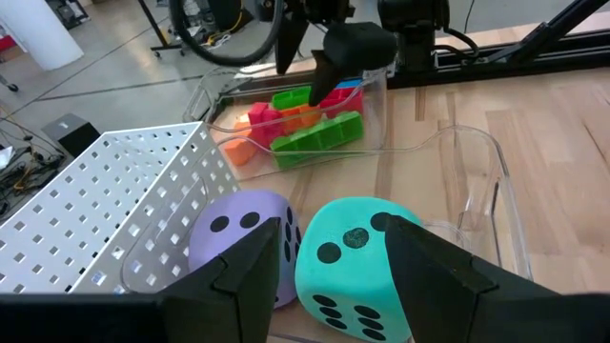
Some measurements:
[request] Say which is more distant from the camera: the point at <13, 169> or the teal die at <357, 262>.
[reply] The point at <13, 169> is further.
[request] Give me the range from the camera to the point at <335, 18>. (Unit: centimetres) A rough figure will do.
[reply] I'd estimate 30 centimetres.
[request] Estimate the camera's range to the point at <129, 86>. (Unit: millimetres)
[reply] Close to 3725 millimetres.
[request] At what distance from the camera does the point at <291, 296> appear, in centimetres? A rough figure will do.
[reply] It's 27 centimetres away.
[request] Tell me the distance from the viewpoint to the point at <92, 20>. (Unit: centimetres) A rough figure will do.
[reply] 582 centimetres or so.
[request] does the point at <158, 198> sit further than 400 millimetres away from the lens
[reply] No
